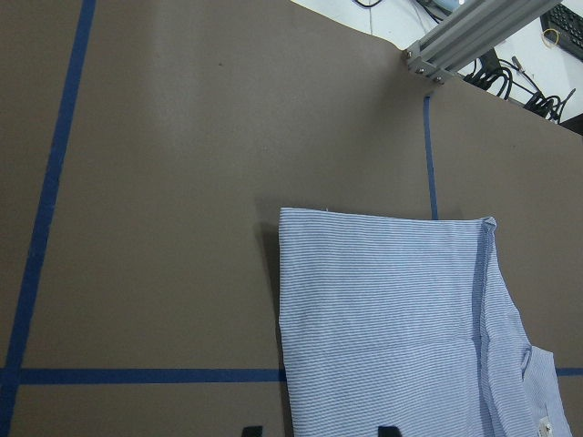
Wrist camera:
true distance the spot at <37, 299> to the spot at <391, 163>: 37.3 cm
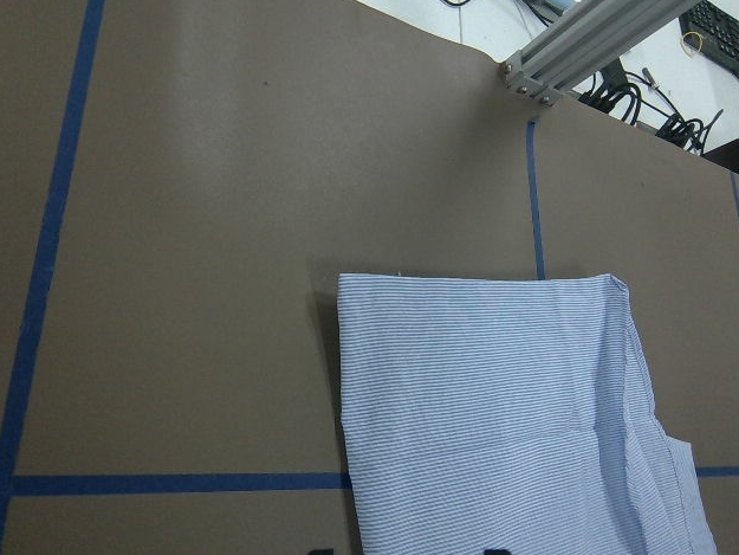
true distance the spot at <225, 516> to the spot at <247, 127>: 26.1 cm
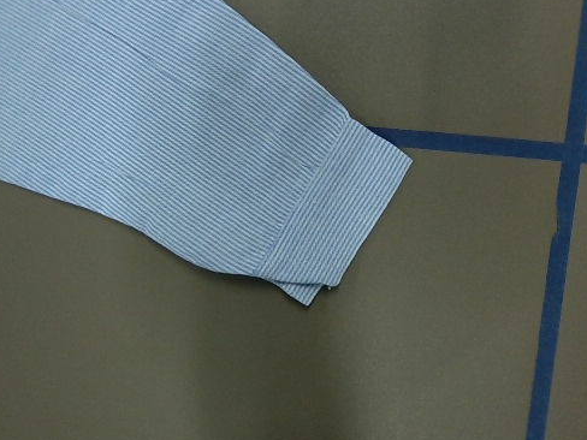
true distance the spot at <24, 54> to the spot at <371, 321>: 26.6 cm
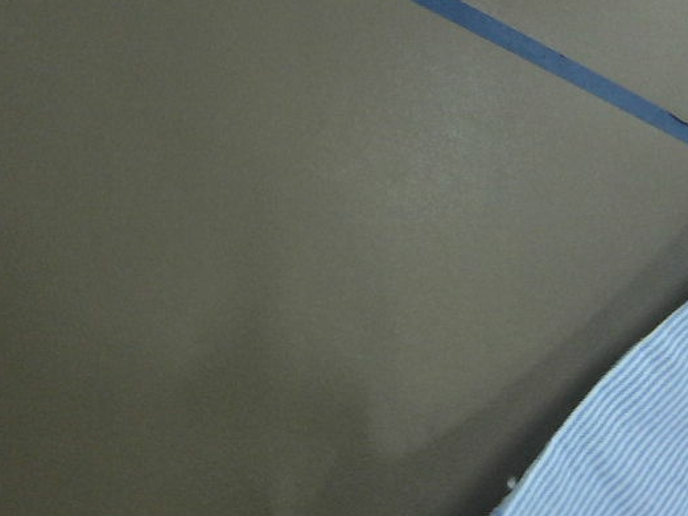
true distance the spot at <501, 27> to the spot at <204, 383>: 15.6 cm
